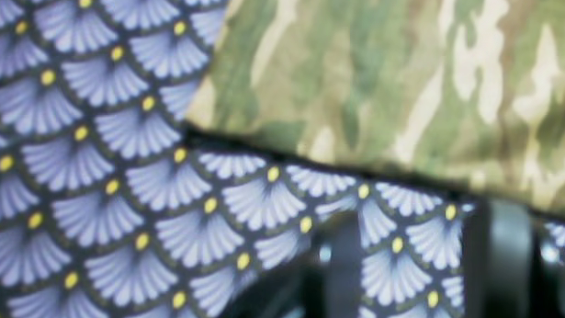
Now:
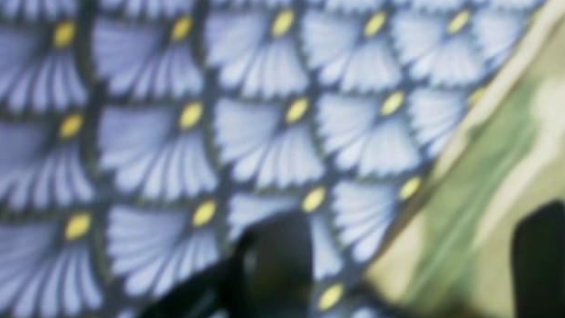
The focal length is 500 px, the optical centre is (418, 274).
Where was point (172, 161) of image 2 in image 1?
[43, 100]
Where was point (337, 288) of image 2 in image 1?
[177, 140]
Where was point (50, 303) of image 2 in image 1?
[2, 200]
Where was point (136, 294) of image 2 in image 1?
[52, 180]
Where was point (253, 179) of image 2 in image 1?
[99, 95]
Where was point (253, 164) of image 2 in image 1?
[95, 86]
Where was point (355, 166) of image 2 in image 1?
[164, 67]
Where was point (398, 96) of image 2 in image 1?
[177, 16]
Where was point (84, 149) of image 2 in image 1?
out of view
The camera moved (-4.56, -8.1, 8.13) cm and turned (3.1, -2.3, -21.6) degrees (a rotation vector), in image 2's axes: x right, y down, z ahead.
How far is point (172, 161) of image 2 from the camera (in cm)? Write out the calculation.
Same point in image 1: (43, 100)
Lens distortion: small
Corrected for the turn = (43, 100) rotated by (-3.1, 2.3, 21.6) degrees = (161, 18)
Shift in y = 18 - 161 = -143 px
Pixels from centre = 18 - 274 = -256 px
Depth = (focal length * move down - pixels from centre * move ahead) / shift = (500 * (-8.1) - (-256) * 8.13) / (-143) = (-4050 - (-2081.28)) / (-143) = -1968.72 / (-143) = 13.8 cm
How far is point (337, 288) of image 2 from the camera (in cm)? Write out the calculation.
Same point in image 1: (177, 140)
Lens distortion: small
Corrected for the turn = (177, 140) rotated by (-3.1, 2.3, 21.6) degrees = (263, 97)
Shift in y = 97 - 288 = -191 px
Pixels from centre = 97 - 274 = -177 px
Depth = (focal length * move down - pixels from centre * move ahead) / shift = (500 * (-8.1) - (-177) * 8.13) / (-191) = (-4050 - (-1439.01)) / (-191) = -2610.99 / (-191) = 13.7 cm
